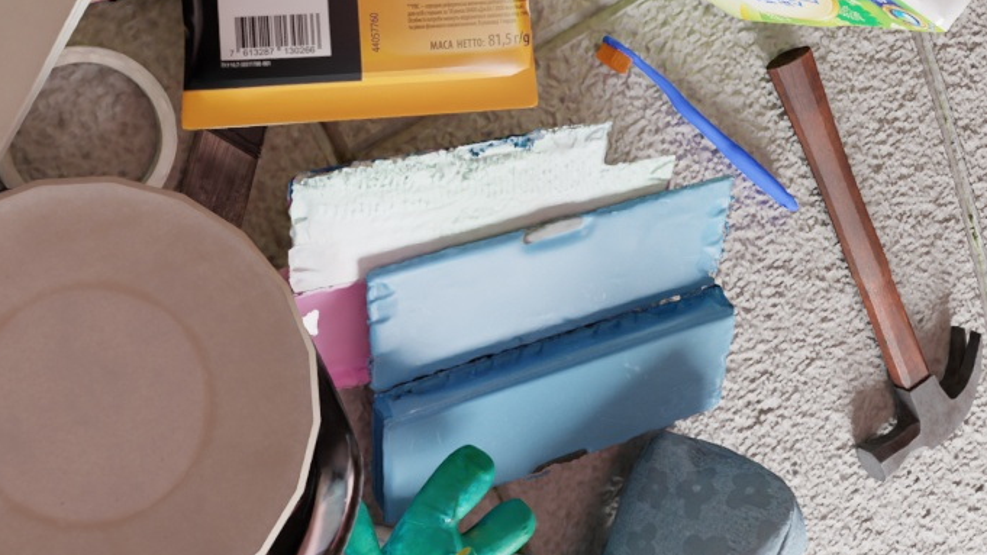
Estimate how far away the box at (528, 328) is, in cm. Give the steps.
Endpoints: (374, 405), (733, 307)
Real size ≈ 21.2 cm
Size in pixels = √((733 - 374)² + (405 - 307)²) = 372 px
Focal length ≈ 1330 px
Distance from the camera = focal length · real size / size in pixels = 1330 · 21.2 / 372 = 75.8 cm
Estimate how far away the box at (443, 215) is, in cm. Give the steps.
Endpoints: (333, 377), (673, 157)
Real size ≈ 22.0 cm
Size in pixels = √((673 - 333)² + (377 - 157)²) = 405 px
Distance from the camera = focal length · real size / size in pixels = 1330 · 22.0 / 405 = 72.2 cm
